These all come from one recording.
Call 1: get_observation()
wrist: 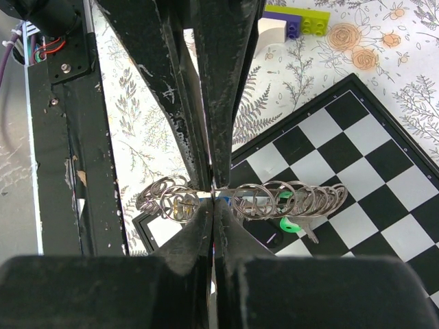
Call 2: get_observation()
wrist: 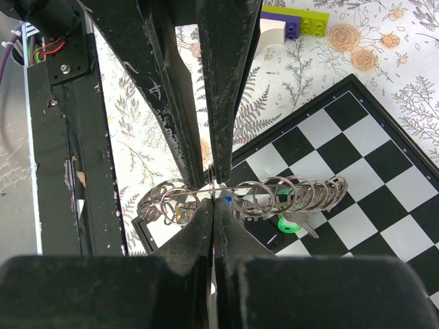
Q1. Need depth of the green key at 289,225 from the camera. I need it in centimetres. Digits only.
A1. 31.7

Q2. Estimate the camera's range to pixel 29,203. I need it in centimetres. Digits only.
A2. 41.8

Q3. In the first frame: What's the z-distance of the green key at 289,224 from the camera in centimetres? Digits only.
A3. 32.1

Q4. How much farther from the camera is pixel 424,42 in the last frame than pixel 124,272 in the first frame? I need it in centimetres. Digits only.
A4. 32.3

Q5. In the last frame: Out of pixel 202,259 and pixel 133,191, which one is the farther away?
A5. pixel 133,191

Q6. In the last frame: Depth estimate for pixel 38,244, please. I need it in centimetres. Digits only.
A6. 40.1

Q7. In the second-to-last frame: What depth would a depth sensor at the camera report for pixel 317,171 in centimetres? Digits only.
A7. 32.9

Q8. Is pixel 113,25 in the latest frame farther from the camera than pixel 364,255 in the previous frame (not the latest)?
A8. No

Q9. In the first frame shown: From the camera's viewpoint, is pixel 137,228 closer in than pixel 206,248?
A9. No

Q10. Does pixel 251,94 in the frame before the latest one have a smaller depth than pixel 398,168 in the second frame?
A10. No

